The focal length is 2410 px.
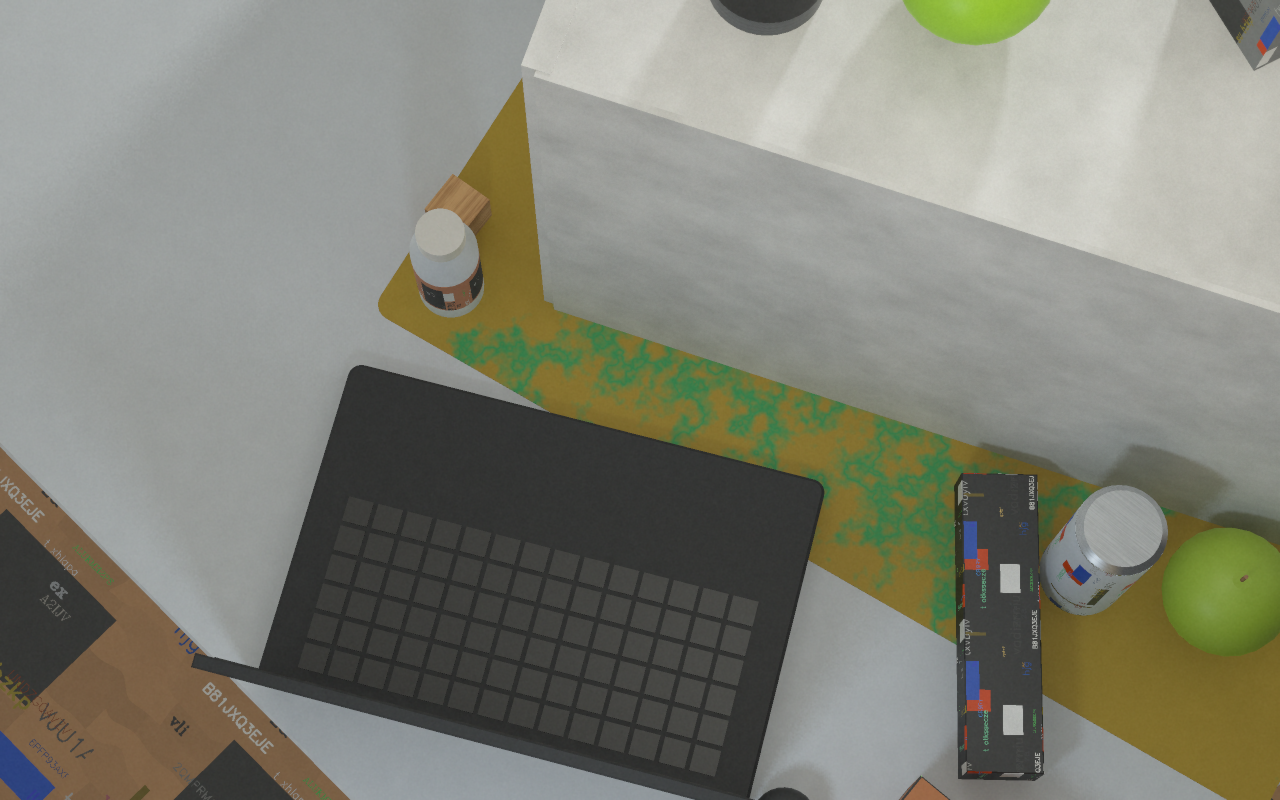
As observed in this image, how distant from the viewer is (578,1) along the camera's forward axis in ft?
3.94

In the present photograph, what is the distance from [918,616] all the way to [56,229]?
0.61m

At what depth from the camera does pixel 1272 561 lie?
1.45m

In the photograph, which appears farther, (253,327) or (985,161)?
(253,327)

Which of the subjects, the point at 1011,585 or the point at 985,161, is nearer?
the point at 985,161

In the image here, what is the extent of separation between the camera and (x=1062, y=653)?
4.907ft

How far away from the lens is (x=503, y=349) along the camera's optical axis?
5.070 feet

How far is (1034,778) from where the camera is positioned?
4.797 feet

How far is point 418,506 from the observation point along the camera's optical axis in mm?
1505

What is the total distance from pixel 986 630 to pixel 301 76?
0.57 metres

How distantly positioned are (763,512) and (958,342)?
0.688ft

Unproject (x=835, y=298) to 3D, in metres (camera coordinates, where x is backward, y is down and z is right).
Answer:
(-1.352, -0.057, 0.109)

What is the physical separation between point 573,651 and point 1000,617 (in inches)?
10.27

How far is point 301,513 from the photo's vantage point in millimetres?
1516

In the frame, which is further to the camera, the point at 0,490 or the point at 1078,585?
the point at 0,490

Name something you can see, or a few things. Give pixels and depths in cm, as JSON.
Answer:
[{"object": "can", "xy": [1103, 550], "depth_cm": 137.6}, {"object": "box", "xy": [998, 627], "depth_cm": 146.4}]

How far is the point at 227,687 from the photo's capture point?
2.13 m

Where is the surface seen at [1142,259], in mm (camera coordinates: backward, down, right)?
(-1166, -68, 243)
